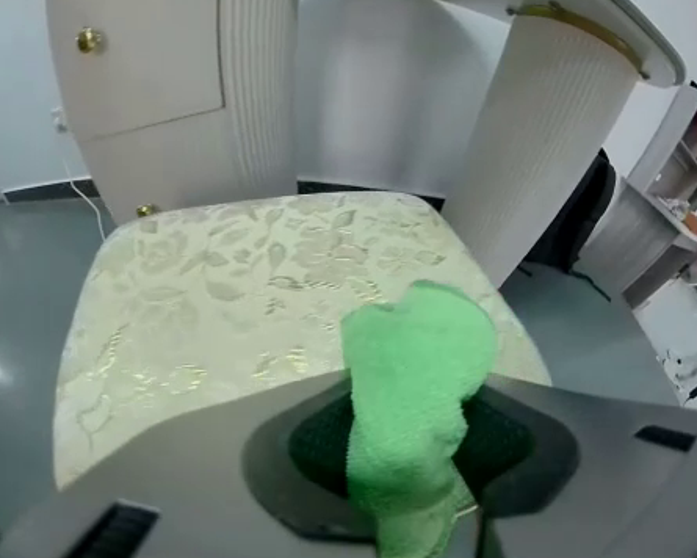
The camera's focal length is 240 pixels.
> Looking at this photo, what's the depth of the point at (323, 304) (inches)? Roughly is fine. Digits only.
6
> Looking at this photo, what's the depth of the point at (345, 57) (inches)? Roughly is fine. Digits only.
20
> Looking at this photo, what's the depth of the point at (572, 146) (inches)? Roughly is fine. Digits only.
10
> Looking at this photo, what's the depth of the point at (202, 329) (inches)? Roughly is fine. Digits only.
5
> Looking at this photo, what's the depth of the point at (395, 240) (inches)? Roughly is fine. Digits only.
7
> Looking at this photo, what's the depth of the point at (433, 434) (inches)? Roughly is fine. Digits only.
3
